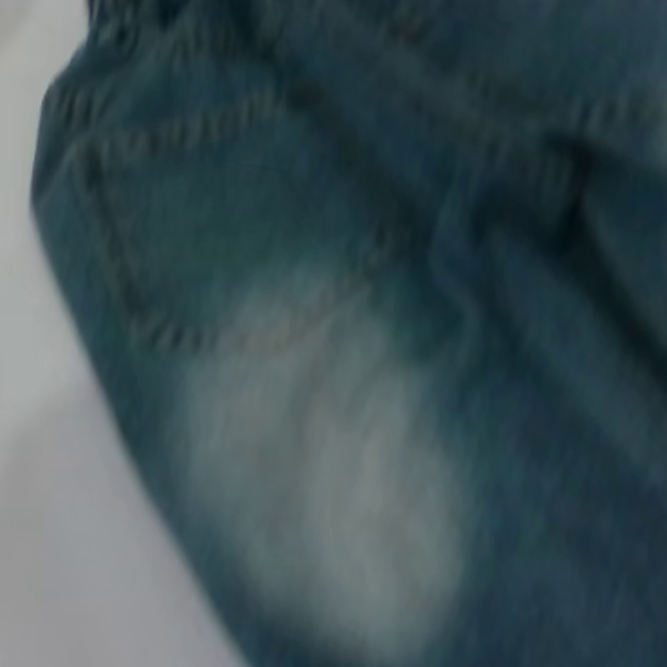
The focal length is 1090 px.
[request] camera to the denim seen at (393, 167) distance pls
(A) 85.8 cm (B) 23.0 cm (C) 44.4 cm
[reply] (C) 44.4 cm
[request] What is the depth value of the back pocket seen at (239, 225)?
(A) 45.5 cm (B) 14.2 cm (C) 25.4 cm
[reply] (A) 45.5 cm
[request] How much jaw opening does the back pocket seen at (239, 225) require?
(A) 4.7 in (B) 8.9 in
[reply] (A) 4.7 in
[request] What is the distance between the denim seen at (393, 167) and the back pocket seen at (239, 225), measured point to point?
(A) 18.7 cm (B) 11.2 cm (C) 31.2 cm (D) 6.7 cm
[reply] (D) 6.7 cm
